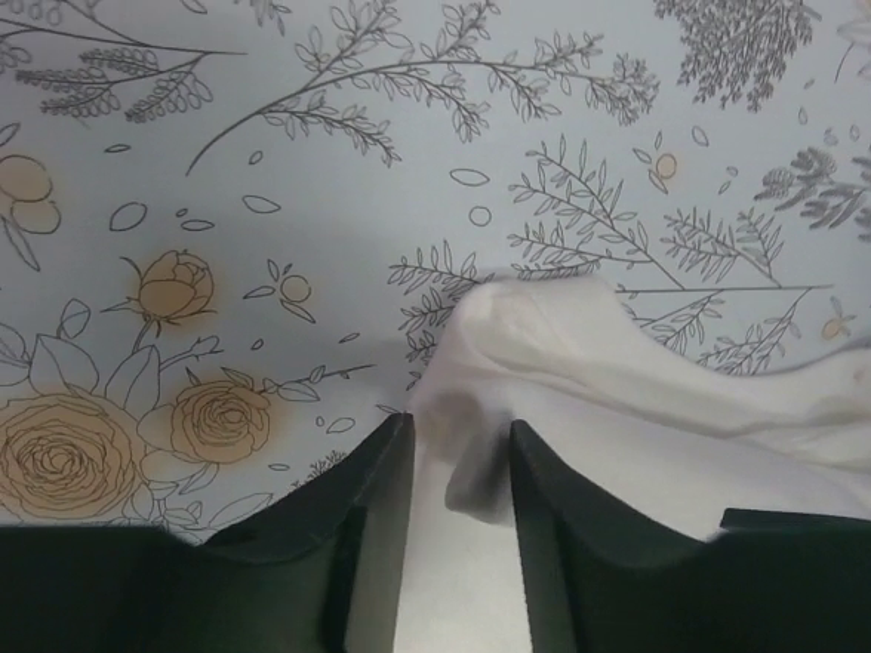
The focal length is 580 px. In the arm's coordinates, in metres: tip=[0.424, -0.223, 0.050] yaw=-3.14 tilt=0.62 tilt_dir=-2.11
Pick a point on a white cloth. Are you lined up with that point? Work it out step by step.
White cloth: pixel (683, 440)
Where the gripper would land, going straight down: (432, 398)
Error right in the picture ≈ 0.089 m
Error up in the picture ≈ -0.026 m
Picture right, in the arm's axes = (cos(yaw), sin(yaw)) = (cos(-3.14), sin(-3.14)) = (-1.000, -0.002)
Picture up, in the arm's axes = (-sin(yaw), cos(yaw)) = (0.002, -1.000)
Move = error right · picture right + error up · picture up = 0.089 · (-1.000, -0.002) + (-0.026) · (0.002, -1.000) = (-0.089, 0.026) m
Target = tip + move = (0.424, -0.223) + (-0.089, 0.026) = (0.335, -0.197) m
Length of the move = √((-0.089)² + 0.026²) = 0.093 m
Lined up (within 0.02 m)? 0.093 ≥ 0.02, so no
